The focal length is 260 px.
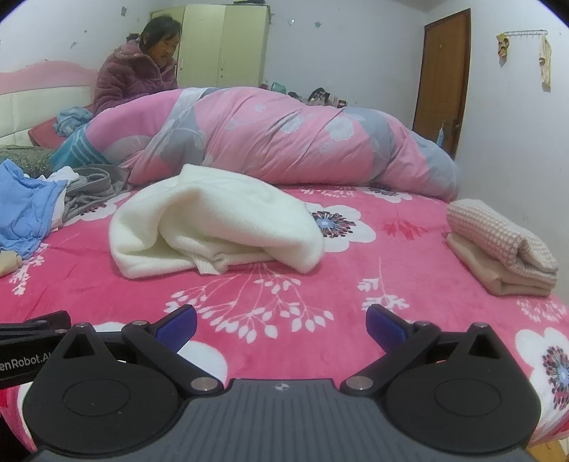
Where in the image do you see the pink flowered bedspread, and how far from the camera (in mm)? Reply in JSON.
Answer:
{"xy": [356, 284], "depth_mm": 382}

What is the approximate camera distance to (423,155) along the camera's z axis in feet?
2.800

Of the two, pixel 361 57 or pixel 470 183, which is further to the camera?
pixel 361 57

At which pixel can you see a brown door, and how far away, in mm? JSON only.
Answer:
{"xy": [445, 78], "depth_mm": 1635}

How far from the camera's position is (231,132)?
62.7cm

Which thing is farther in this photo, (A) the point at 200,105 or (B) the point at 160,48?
(B) the point at 160,48

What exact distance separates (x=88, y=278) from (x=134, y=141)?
0.456 meters

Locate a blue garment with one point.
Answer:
(25, 210)

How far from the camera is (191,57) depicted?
165.0 cm

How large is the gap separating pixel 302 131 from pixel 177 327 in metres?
0.679

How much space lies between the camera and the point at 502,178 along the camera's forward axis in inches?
46.87

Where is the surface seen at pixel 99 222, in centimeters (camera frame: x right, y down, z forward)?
(-39.2, -4.3, 47.0)

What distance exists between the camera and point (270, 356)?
256 mm

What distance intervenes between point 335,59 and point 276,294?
8.330ft

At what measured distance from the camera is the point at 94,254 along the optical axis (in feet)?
1.198

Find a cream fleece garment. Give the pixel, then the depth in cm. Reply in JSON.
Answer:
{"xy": [217, 224], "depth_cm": 36.3}

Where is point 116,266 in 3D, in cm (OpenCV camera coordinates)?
(-25.7, 3.6, 35.1)

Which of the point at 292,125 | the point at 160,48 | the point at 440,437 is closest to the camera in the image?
the point at 440,437

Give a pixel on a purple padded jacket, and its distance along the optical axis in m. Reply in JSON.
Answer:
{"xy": [135, 78], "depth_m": 0.794}

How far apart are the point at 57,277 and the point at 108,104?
0.800 metres

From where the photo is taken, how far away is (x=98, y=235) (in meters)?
0.420

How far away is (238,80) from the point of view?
1.829 metres
